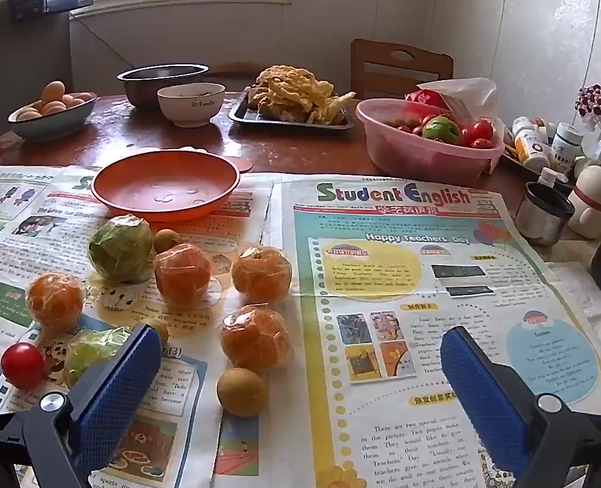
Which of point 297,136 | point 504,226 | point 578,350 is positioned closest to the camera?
point 578,350

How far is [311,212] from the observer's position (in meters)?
0.34

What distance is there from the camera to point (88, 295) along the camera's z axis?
224 mm

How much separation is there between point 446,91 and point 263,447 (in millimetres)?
544

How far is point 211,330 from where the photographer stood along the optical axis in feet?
0.71

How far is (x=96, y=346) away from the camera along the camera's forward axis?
0.15 m

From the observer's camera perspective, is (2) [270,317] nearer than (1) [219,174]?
Yes

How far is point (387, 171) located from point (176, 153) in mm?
260

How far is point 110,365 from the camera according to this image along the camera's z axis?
8.3 cm

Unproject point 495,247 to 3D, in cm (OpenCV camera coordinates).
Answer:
(20.2, 0.5, 31.8)

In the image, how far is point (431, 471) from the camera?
0.15m

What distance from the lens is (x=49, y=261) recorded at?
242 mm

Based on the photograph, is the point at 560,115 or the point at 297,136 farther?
the point at 560,115

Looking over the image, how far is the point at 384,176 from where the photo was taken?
42.7cm

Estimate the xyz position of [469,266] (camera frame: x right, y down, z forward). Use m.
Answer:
(0.155, 0.021, 0.291)

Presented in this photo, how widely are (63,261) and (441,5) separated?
1.55 m

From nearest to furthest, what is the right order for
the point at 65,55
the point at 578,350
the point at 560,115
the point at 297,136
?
1. the point at 578,350
2. the point at 297,136
3. the point at 560,115
4. the point at 65,55

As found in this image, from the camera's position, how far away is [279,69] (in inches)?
22.14

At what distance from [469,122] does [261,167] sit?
332mm

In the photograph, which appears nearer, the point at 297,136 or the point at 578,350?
the point at 578,350

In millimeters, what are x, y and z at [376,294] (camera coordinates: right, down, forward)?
(57, 38, 257)

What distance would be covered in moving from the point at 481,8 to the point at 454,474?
1.32 metres

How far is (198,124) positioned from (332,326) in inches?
16.83
